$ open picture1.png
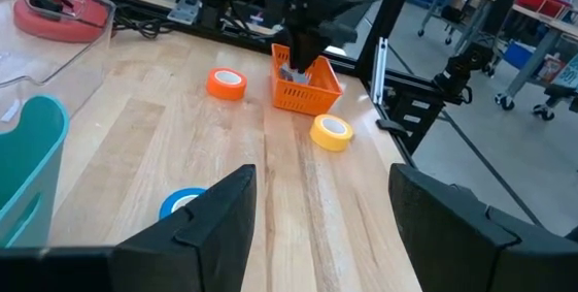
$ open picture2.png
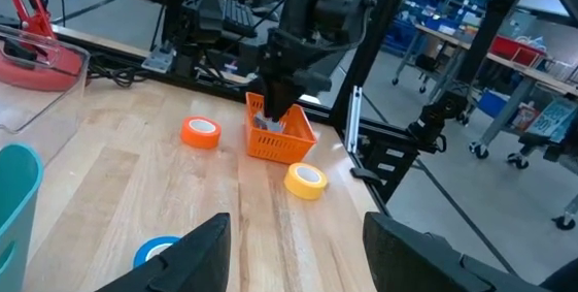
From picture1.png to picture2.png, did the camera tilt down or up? up
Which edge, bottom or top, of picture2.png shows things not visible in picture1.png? top
